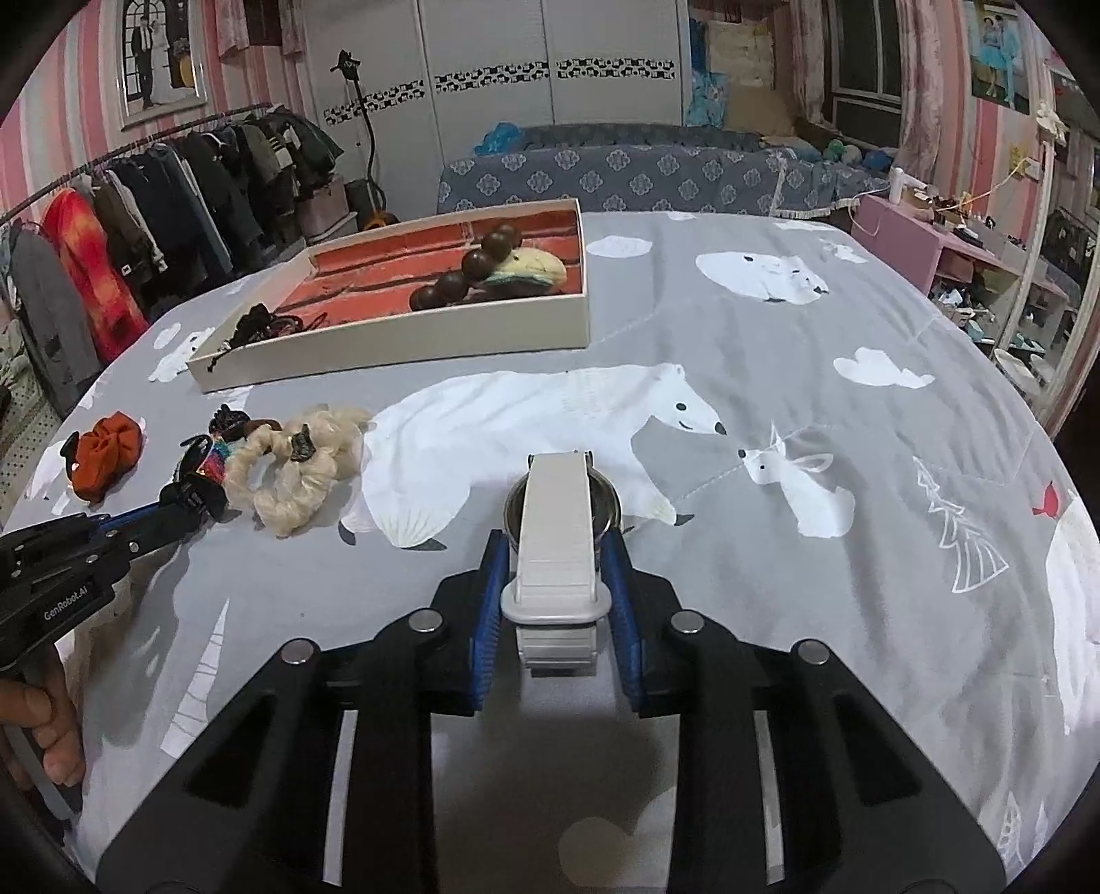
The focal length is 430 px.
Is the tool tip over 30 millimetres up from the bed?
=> No.
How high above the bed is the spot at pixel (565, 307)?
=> 25 millimetres.
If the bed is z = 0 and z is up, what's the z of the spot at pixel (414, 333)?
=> 19 millimetres.
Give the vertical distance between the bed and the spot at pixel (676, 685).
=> 59 millimetres.
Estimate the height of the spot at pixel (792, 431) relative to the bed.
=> 0 millimetres.
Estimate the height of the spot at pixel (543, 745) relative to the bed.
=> 0 millimetres.
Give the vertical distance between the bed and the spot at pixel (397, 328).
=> 24 millimetres.
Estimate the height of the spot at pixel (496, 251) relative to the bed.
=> 49 millimetres.
